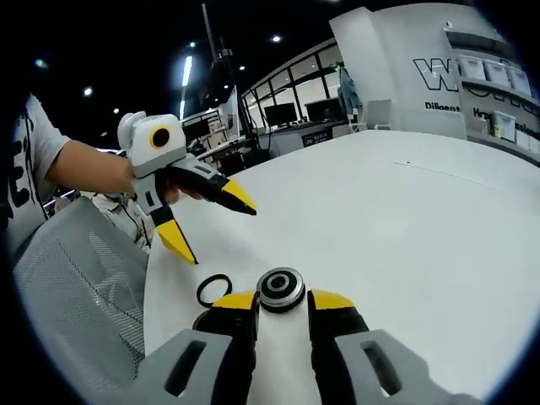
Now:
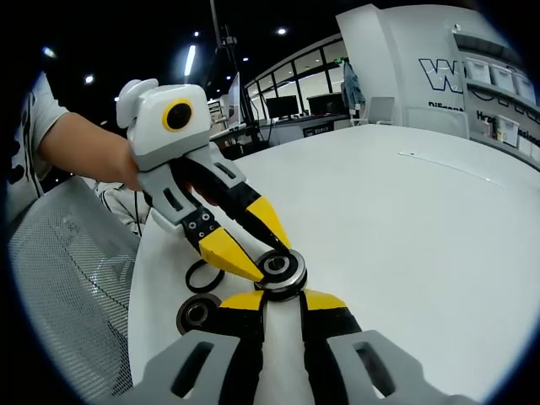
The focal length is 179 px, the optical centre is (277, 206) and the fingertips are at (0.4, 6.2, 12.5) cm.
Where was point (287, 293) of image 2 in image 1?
[289, 307]
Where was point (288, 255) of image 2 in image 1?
[289, 273]
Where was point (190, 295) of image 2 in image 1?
[202, 310]
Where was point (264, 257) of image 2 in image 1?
[267, 276]
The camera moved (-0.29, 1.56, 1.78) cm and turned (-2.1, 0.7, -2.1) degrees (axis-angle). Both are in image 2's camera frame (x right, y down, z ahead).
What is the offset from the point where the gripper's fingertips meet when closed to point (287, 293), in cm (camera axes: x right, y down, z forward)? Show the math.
In image 1: (289, 307)
Lens distortion: too large to triangulate
Estimated depth ≈ 11.6 cm
Right of the camera ≈ 0.7 cm
Down from the camera ≈ 6.1 cm
From the fingertips = (right, down, depth) - fingertips = (0.7, 6.1, 11.6) - (0.4, 6.2, 12.5) = (0.3, -0.1, -0.9) cm
Between the fingers? yes
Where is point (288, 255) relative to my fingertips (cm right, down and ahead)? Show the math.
In image 1: (289, 273)
Lens distortion: too large to triangulate
Estimated depth ≈ 13.4 cm
Right of the camera = (x - centre x) * depth / focal length = (288 - 277) * 13.4 / 179 = 0.8 cm
Down from the camera = (y - centre y) * depth / focal length = (255 - 206) * 13.4 / 179 = 3.7 cm
From the fingertips = (right, down, depth) - fingertips = (0.8, 3.7, 13.4) - (0.4, 6.2, 12.5) = (0.4, -2.5, 0.9) cm
Between the fingers? no
